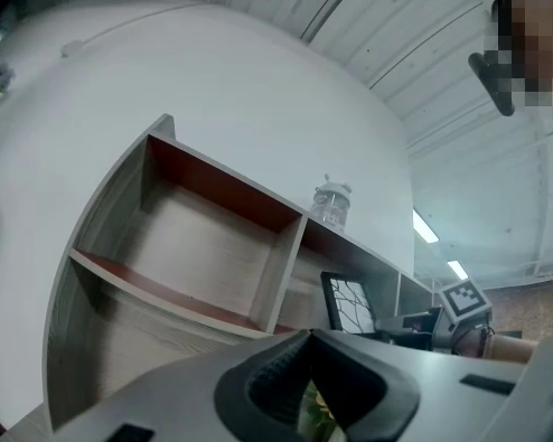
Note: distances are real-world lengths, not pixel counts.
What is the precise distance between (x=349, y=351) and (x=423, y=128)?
6.798 ft

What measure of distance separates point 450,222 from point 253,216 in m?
3.143

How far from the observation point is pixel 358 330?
23.5cm

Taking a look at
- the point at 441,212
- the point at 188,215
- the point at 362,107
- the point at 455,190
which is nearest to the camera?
the point at 188,215

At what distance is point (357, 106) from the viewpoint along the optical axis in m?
0.906

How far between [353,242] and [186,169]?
35.7 centimetres

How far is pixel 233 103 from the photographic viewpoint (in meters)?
0.517

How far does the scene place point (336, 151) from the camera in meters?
0.630

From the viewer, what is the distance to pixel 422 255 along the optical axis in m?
2.813

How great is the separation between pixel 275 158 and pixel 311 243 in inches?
10.88

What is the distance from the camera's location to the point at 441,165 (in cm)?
136.6

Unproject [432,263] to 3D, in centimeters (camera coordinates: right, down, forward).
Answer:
(365.9, 91.4, 286.3)

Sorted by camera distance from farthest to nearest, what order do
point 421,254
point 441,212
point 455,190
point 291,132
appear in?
point 421,254 > point 441,212 > point 455,190 > point 291,132

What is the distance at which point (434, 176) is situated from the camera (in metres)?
1.511

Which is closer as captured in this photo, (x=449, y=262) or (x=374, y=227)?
(x=374, y=227)

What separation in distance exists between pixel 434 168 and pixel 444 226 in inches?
50.50

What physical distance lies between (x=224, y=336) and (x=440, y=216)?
10.102 feet

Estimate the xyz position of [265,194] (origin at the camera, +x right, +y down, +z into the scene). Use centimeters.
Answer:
(-1.8, -4.5, 29.0)

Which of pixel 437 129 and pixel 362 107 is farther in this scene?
pixel 437 129

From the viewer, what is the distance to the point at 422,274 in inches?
134.92

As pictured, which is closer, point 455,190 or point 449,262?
point 455,190

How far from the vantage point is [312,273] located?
16.27 inches

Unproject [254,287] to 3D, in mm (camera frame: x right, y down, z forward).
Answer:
(-51, 143, 354)
